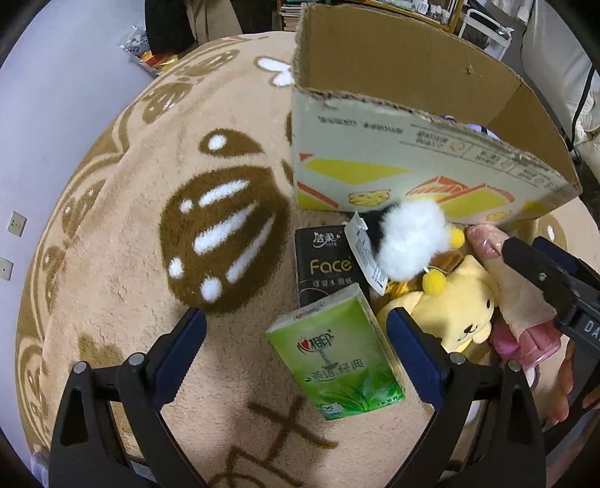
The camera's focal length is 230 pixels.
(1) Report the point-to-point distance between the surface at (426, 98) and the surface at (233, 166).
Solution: around 21.6 centimetres
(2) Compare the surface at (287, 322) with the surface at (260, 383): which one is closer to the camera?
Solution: the surface at (287, 322)
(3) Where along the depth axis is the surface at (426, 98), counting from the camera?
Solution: around 18.6 centimetres
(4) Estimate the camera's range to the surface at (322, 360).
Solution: around 10.5 centimetres
